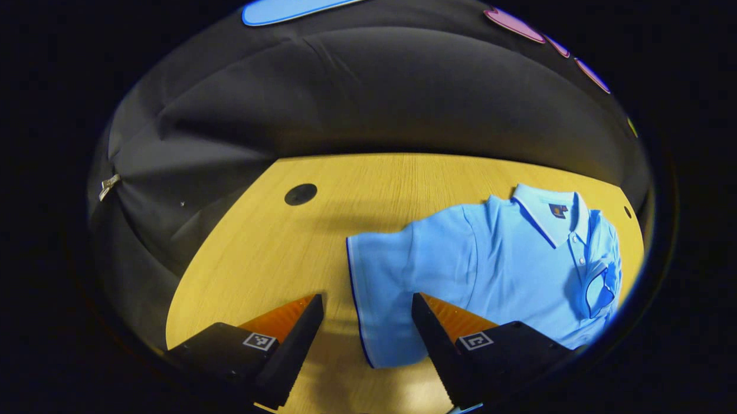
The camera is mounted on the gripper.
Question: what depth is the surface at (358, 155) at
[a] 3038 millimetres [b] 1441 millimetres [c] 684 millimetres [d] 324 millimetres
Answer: d

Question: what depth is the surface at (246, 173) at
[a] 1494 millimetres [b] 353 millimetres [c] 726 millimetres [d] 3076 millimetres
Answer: b

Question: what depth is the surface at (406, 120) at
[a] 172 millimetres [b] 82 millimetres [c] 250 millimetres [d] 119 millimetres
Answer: c

